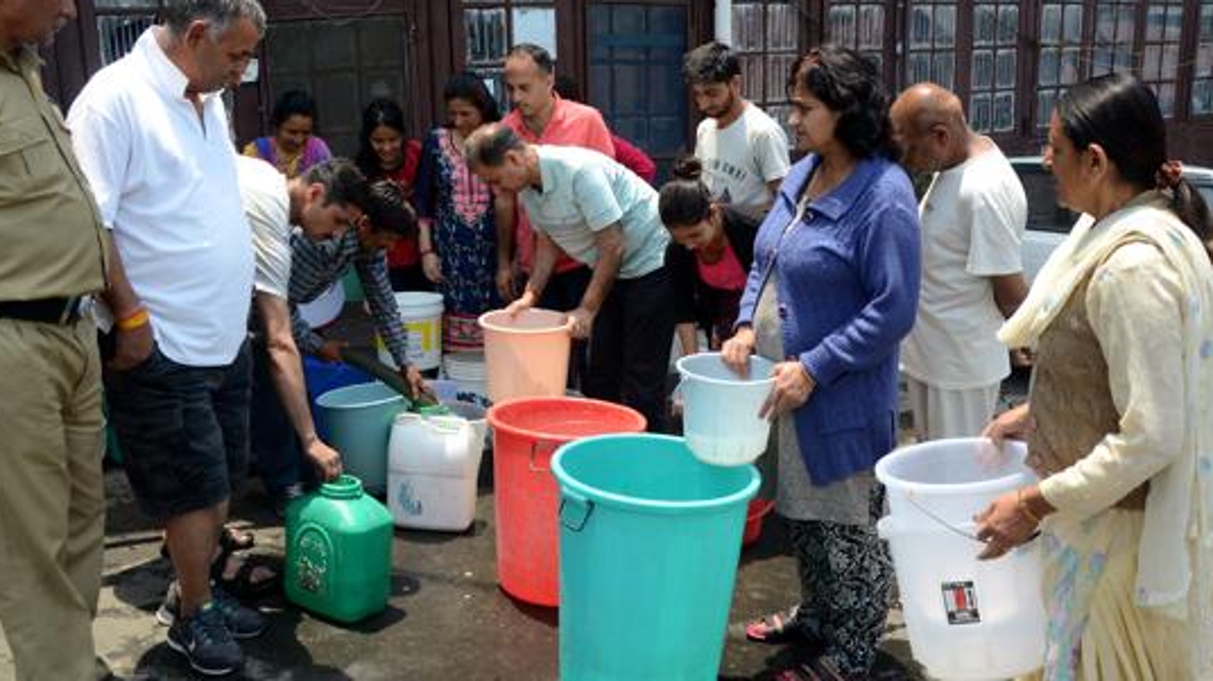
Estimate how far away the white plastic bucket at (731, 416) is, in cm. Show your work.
Edge pixels: (719, 353), (720, 466)
True size: about 30.4 cm
Size in pixels = sqrt((720 - 719)^2 + (466 - 353)^2) = 113 px
Focal length: about 1090 px
Distance from the camera = focal length * true size / size in pixels = 1090 * 30.4 / 113 = 293.2 cm
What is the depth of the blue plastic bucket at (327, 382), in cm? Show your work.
Edge pixels: (322, 358), (322, 436)
True size: about 33.2 cm
Size in pixels = 436 - 358 = 78 px
Distance from the camera = focal length * true size / size in pixels = 1090 * 33.2 / 78 = 463.9 cm
